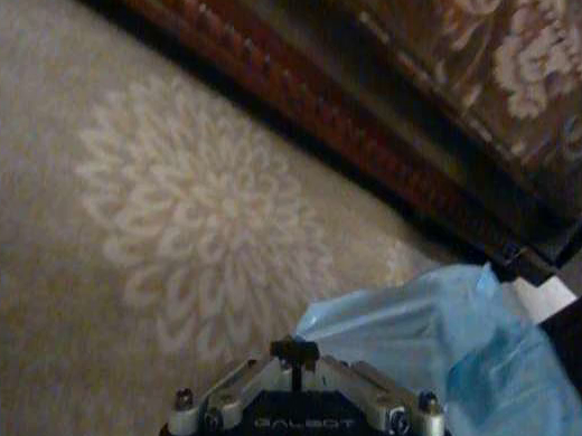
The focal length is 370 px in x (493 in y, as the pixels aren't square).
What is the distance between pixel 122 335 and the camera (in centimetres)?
36.4

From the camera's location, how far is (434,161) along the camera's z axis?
0.852m

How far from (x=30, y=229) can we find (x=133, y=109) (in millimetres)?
229

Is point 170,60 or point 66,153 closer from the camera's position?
point 66,153

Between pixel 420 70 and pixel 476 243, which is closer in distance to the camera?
pixel 420 70

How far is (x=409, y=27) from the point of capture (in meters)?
0.540

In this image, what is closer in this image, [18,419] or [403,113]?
[18,419]

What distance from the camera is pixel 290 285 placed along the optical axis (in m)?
0.580

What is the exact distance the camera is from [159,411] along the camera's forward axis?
13.92 inches

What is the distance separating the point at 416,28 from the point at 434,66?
2.58 inches

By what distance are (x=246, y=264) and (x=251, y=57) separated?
259 millimetres

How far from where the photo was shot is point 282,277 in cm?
57.8

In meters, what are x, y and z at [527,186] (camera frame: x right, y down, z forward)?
(0.518, -0.052, 0.817)

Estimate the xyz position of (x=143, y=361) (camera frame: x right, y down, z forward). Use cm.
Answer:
(-15.3, 11.2, 36.6)

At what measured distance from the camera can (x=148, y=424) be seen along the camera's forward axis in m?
0.341

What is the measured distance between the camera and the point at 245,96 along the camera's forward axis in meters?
0.780

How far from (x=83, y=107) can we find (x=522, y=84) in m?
0.711

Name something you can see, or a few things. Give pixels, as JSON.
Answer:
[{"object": "blue film", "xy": [471, 360]}]
